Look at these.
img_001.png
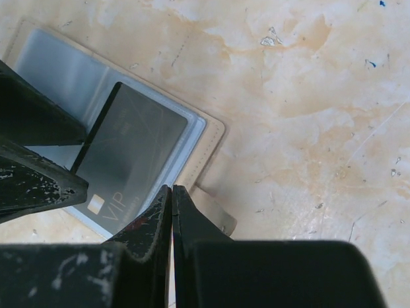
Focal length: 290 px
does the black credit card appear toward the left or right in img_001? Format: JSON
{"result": "left"}
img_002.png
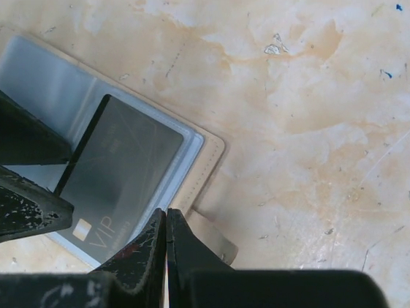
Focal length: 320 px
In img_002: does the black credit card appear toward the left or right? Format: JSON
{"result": "left"}
